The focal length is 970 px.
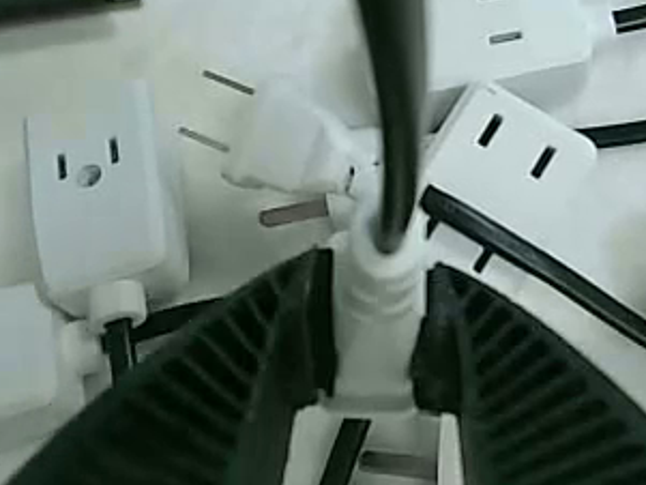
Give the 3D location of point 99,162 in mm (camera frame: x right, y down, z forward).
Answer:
(-47, -17, 206)

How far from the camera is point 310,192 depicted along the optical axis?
204 millimetres

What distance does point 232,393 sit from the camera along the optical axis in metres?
0.11

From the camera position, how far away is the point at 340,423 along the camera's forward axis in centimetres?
20.5

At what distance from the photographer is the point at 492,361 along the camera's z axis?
11.0cm

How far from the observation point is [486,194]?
0.19 meters

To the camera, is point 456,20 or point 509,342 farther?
point 456,20

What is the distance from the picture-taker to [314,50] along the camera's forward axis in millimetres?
238

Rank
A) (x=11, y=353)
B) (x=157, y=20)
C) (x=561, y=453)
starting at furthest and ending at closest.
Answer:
(x=157, y=20), (x=11, y=353), (x=561, y=453)

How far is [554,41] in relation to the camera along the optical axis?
203mm

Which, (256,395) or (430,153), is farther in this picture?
(430,153)

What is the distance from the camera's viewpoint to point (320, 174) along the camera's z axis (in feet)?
0.65

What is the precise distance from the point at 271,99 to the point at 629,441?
0.419 ft

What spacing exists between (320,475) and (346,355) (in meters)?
0.08

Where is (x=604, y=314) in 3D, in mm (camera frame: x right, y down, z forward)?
(55, 14, 190)

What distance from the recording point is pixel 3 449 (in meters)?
0.20

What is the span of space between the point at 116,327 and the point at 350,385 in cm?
7.6

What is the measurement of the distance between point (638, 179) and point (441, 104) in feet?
0.15

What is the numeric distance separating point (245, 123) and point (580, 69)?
7.3cm

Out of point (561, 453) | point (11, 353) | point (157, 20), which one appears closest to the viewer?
point (561, 453)

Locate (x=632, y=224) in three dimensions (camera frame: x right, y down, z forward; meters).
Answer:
(0.066, -0.004, 0.204)

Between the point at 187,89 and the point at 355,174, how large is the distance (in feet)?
0.22

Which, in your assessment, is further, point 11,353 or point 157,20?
point 157,20
